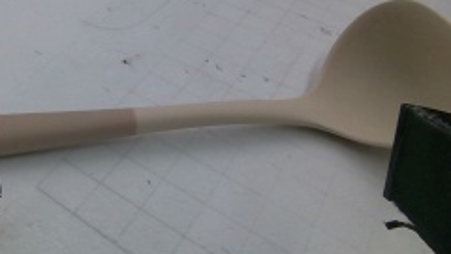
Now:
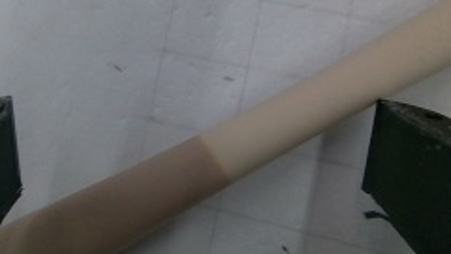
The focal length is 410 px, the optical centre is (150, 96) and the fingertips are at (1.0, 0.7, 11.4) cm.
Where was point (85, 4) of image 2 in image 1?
[105, 65]
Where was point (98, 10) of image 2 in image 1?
[109, 68]
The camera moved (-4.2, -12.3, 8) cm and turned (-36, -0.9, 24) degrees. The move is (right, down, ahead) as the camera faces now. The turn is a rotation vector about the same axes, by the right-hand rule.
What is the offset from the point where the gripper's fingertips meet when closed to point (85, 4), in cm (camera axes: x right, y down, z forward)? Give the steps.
In image 1: (105, 65)
Lens distortion: small
With the camera's turn undone = (105, 65) rotated by (36, 0.9, -24) degrees = (24, -211)
Parallax in y = -211 - 4 = -215 px
Pixels from centre = -211 - 96 = -307 px
Depth = (focal length * move down - pixels from centre * move ahead) / parallax = (410 * (-12.3) - (-307) * 8) / (-215) = (-5043 - (-2456)) / (-215) = -2587 / (-215) = 12.0 cm
Right of the camera = (x - centre x) * depth / focal length = (85 - 150) * 12.0 / 410 = -1.9 cm
Down from the camera = (y - centre y) * depth / focal length = (4 - 96) * 12.0 / 410 = -2.7 cm
Offset = (right, down, depth) - fingertips = (-1.9, -2.7, 12.0) - (1.0, 0.7, 11.4) = (-2.9, -3.4, 0.6) cm
Would closing now pinch that exact spot? no
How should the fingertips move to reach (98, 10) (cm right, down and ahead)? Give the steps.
In image 1: (109, 68)
Lens distortion: small
With the camera's turn undone = (109, 68) rotated by (36, 0.9, -24) degrees = (31, -209)
Parallax in y = -209 - 10 = -219 px
Pixels from centre = -209 - 96 = -305 px
Depth = (focal length * move down - pixels from centre * move ahead) / parallax = (410 * (-12.3) - (-305) * 8) / (-219) = (-5043 - (-2440)) / (-219) = -2603 / (-219) = 11.9 cm
Right of the camera = (x - centre x) * depth / focal length = (98 - 150) * 11.9 / 410 = -1.5 cm
Down from the camera = (y - centre y) * depth / focal length = (10 - 96) * 11.9 / 410 = -2.5 cm
Offset = (right, down, depth) - fingertips = (-1.5, -2.5, 11.9) - (1.0, 0.7, 11.4) = (-2.5, -3.2, 0.5) cm
Would closing now pinch that exact spot? no
